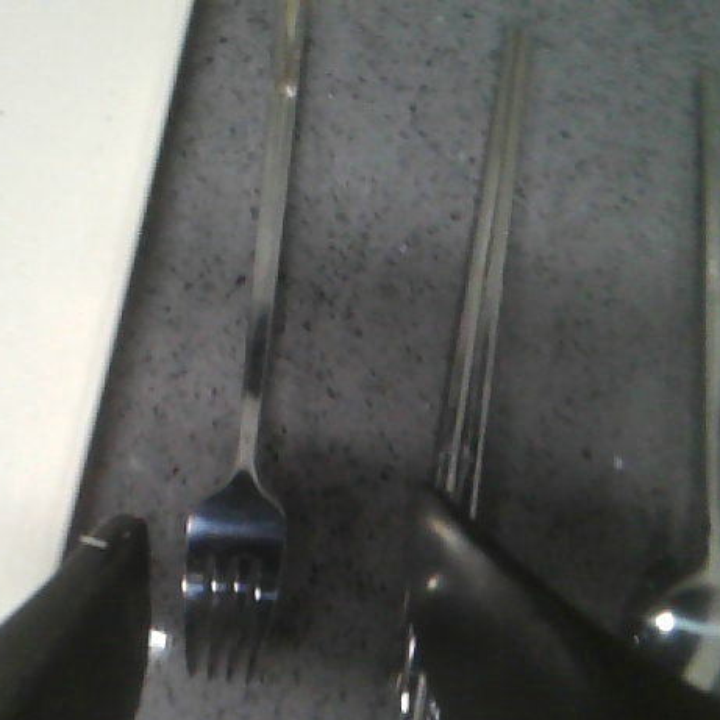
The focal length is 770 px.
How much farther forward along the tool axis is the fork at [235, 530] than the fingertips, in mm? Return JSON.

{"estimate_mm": 68}

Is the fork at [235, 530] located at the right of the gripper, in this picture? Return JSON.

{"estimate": false}

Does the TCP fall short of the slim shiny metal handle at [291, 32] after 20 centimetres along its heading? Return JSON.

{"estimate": false}

